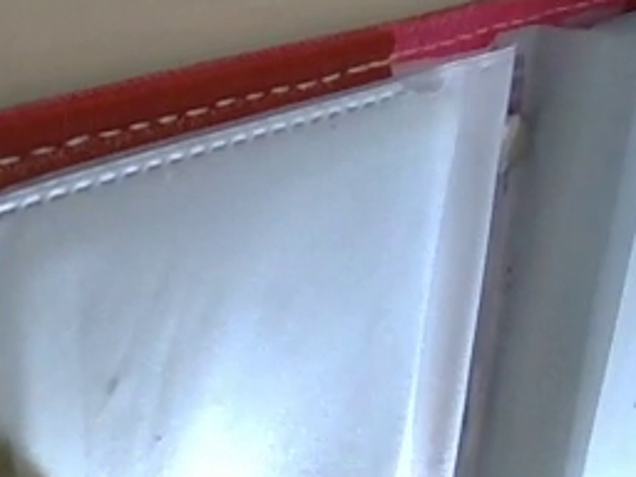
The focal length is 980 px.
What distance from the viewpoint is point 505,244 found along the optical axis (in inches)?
4.60

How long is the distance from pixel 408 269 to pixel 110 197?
1.53 inches

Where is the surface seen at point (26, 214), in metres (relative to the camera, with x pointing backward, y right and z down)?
(-0.067, -0.020, -0.002)

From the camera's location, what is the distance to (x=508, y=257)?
11.8 cm

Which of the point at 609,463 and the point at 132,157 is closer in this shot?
the point at 132,157

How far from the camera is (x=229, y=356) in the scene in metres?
0.09

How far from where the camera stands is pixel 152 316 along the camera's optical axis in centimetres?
7.8

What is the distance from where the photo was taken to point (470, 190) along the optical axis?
10.5cm

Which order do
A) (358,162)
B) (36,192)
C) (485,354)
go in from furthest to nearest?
(485,354), (358,162), (36,192)

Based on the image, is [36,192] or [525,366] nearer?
[36,192]

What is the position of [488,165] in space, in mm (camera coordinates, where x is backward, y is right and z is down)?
(-106, 17, -7)

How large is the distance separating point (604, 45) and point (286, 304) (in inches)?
1.76

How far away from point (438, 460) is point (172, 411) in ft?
0.15

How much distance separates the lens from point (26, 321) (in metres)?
0.07

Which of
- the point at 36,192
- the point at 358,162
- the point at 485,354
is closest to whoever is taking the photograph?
the point at 36,192

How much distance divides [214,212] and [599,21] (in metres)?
0.06

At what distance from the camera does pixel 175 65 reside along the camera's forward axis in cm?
7.9

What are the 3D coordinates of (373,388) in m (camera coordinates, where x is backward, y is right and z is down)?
(-0.104, 0.006, 0.016)

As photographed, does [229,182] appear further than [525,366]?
No

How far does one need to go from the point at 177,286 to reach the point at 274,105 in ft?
0.06

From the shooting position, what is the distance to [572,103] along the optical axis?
0.11m

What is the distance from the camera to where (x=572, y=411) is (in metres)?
0.12
